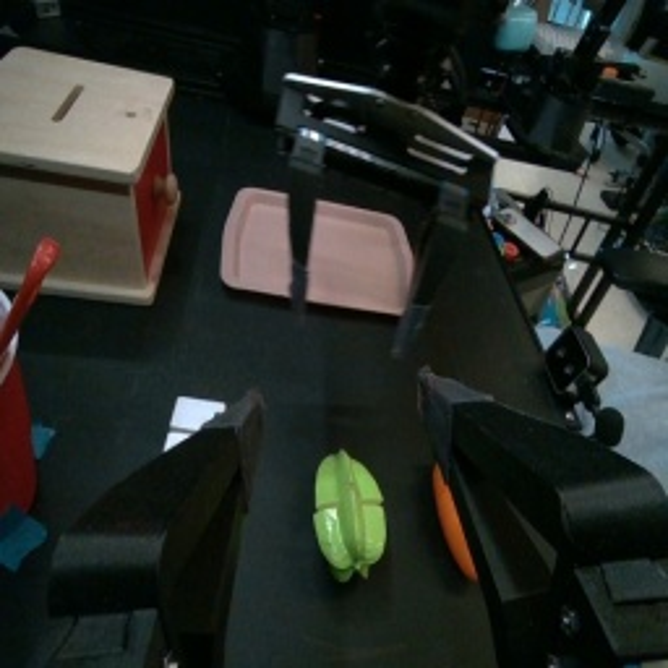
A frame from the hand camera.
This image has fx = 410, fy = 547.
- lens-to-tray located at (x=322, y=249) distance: 19.1 inches.
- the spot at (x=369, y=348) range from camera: 16.2 inches.
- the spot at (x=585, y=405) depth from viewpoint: 14.9 inches.
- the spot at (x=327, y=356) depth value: 15.6 inches.
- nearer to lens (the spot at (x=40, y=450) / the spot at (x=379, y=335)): The spot at (x=40, y=450).
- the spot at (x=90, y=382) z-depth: 13.2 inches.
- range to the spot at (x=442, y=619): 11.2 inches.
